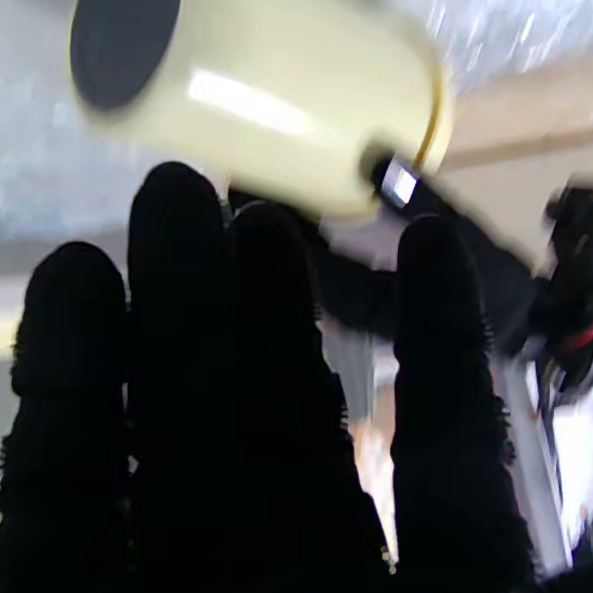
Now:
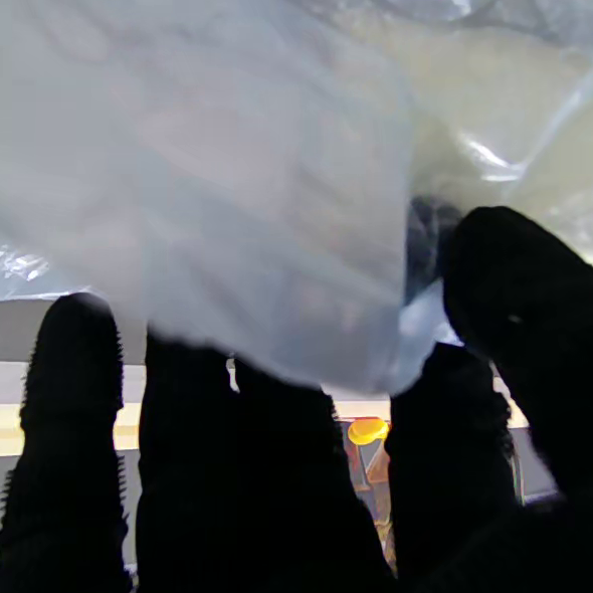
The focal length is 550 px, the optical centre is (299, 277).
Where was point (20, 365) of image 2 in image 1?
out of view
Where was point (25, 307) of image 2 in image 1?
out of view
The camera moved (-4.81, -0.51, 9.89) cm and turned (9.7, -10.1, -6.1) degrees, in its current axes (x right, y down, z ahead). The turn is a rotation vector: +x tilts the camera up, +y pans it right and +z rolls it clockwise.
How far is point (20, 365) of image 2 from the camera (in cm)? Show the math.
Same point in image 1: out of view, so can't triangulate
Depth by eye ≈ 42.8 cm
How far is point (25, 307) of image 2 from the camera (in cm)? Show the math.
Same point in image 1: out of view, so can't triangulate
Depth by eye ≈ 44.1 cm
